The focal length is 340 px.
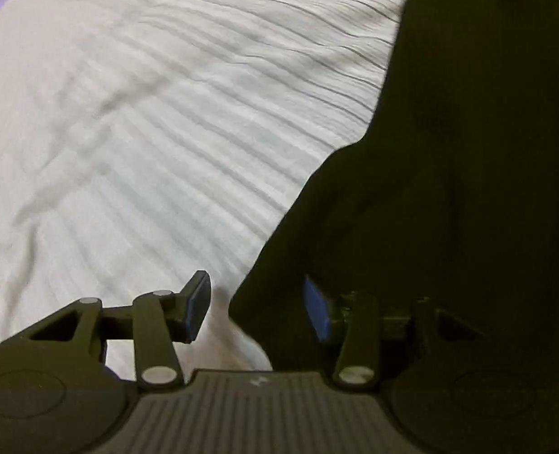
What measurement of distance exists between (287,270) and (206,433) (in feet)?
0.383

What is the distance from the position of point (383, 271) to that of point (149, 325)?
0.369ft

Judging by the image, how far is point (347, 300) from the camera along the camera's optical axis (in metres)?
0.110

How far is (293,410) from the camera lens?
0.056m

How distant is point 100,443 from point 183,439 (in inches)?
0.56

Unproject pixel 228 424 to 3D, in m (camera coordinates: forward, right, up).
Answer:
(0.051, -0.008, -0.034)

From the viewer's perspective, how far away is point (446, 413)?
0.051m

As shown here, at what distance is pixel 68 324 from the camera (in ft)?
0.272

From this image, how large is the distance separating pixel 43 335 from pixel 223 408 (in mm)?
56

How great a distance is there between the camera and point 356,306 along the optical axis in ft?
0.336

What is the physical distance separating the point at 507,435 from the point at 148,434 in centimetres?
6.3

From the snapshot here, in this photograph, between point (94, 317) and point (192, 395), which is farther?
point (94, 317)

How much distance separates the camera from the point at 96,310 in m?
0.088

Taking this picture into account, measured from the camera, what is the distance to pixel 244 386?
0.208 feet

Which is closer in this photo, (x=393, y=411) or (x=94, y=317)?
(x=393, y=411)

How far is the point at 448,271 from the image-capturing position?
15.1 centimetres

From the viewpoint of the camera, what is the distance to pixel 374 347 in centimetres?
7.7

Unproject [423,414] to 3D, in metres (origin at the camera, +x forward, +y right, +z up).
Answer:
(0.051, 0.026, -0.034)

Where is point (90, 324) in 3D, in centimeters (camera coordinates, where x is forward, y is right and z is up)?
(8.0, -5.1, -2.7)

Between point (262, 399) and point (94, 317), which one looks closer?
point (262, 399)
